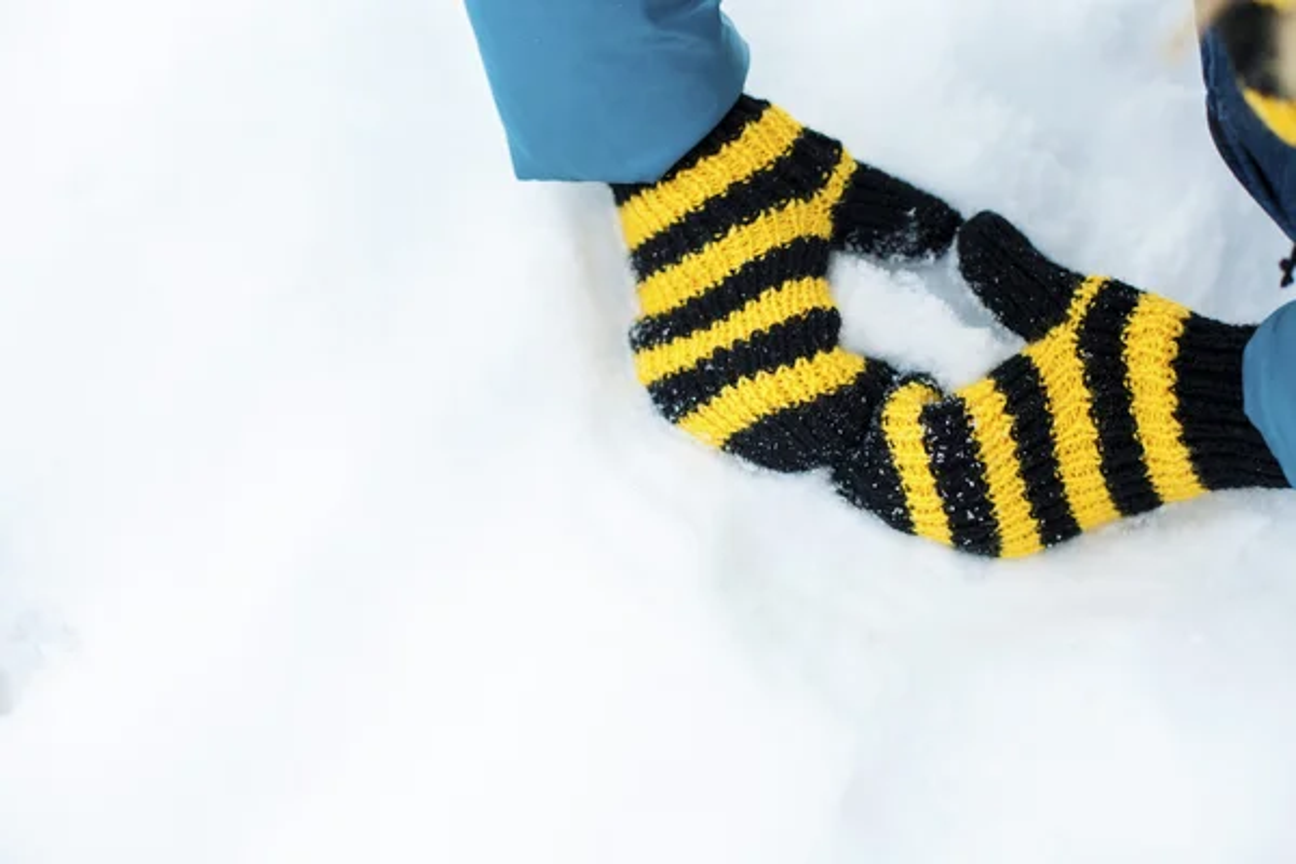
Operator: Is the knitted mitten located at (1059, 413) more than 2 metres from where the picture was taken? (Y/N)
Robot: N
